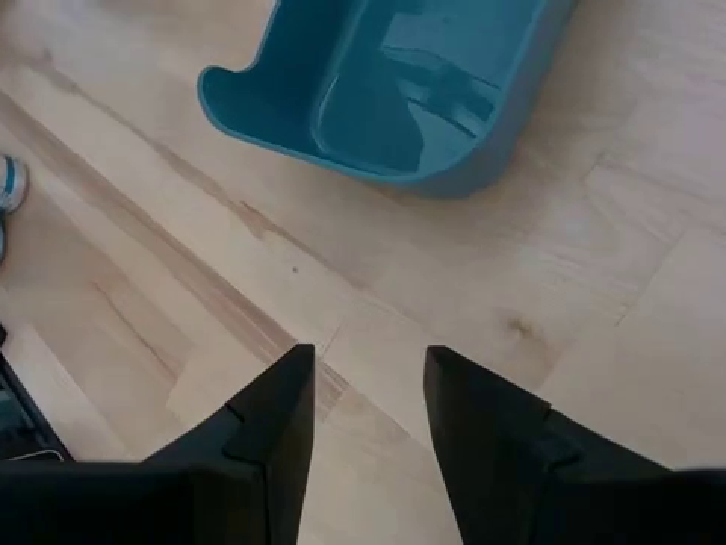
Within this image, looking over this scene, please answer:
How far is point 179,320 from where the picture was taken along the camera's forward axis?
316mm

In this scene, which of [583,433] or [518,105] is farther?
[518,105]

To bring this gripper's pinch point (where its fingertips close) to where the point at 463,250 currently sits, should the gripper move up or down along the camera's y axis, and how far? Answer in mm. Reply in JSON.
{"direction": "up", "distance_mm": 30}

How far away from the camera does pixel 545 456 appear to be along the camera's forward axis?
0.204 ft

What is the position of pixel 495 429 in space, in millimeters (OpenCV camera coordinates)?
(19, 23, 73)

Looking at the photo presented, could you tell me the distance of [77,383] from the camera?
0.351 metres

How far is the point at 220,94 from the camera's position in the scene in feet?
0.755

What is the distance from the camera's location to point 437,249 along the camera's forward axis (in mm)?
249

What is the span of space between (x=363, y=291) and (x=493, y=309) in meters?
0.068

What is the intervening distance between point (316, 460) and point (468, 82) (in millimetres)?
212

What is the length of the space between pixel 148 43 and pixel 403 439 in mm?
340

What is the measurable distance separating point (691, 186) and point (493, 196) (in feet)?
0.255

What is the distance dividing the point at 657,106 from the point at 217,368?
26.4 centimetres

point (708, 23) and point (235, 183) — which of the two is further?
point (235, 183)

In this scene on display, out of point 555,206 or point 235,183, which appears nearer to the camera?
point 555,206

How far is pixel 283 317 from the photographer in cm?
28.2

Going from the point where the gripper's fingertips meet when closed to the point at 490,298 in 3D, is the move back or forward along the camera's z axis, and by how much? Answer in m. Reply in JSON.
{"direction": "forward", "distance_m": 0.126}

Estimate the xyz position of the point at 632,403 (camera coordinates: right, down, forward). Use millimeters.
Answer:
(110, 53, 207)

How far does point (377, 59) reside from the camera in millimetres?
275

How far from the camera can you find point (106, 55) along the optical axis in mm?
386

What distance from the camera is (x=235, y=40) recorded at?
1.072 feet

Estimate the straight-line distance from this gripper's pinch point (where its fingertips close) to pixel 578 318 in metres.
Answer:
0.142

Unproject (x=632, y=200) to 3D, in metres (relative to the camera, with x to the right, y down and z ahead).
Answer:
(0.114, -0.030, 0.216)

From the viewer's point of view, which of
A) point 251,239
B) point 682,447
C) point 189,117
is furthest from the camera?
point 189,117

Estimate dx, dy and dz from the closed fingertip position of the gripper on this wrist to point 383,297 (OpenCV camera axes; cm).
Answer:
(0.8, -0.6, 14.8)

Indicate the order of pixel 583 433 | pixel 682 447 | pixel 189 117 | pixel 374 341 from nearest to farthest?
1. pixel 583 433
2. pixel 682 447
3. pixel 374 341
4. pixel 189 117

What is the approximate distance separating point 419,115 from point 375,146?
1.10 inches
